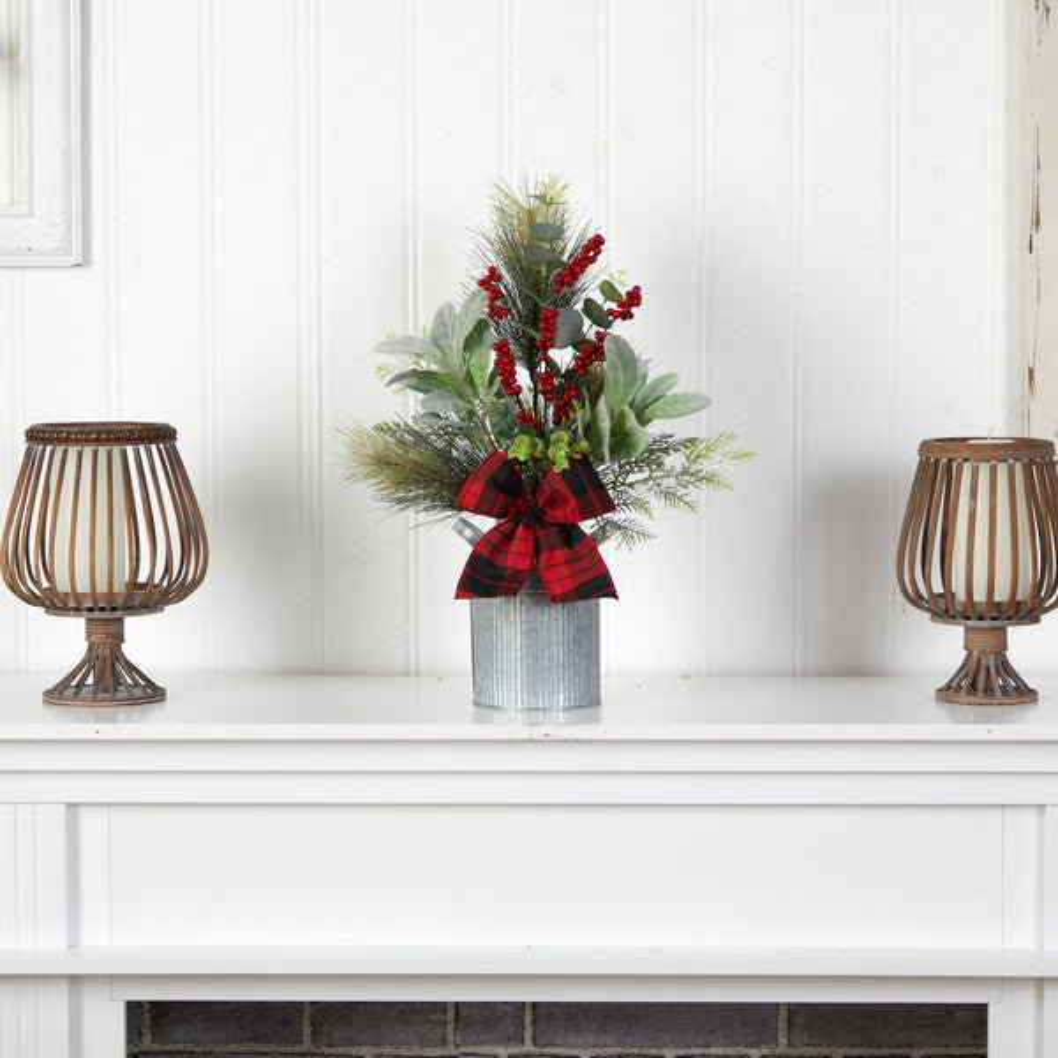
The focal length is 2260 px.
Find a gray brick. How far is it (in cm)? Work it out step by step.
Position in the image: (655, 1025)
Edge pixels: (533, 1025), (776, 1025)
Span in pixels = 776 - 533 = 243 px
Real span: about 26.1 cm
Depth = focal length * real span / span in pixels = 2260 * 26.1 / 243 = 242.7 cm
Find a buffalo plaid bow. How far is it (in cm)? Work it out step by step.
Position in the image: (535, 533)
Edge pixels: (459, 492), (616, 591)
Span in pixels = sqrt((616 - 459)^2 + (591 - 492)^2) = 186 px
Real span: about 17.0 cm
Depth = focal length * real span / span in pixels = 2260 * 17.0 / 186 = 206.6 cm
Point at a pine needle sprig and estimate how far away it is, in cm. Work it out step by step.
Position in the image: (411, 464)
Edge pixels: (344, 452), (469, 475)
Span in pixels = sqrt((469 - 344)^2 + (475 - 452)^2) = 127 px
Real span: about 12.1 cm
Depth = focal length * real span / span in pixels = 2260 * 12.1 / 127 = 215.3 cm
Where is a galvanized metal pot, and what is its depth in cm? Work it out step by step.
Position in the image: (535, 651)
Edge pixels: (471, 635), (598, 669)
Span in pixels = sqrt((598 - 471)^2 + (669 - 635)^2) = 131 px
Real span: about 12.3 cm
Depth = focal length * real span / span in pixels = 2260 * 12.3 / 131 = 212.2 cm
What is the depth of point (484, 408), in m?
2.099
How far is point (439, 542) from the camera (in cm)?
238.5
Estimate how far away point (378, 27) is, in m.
2.353
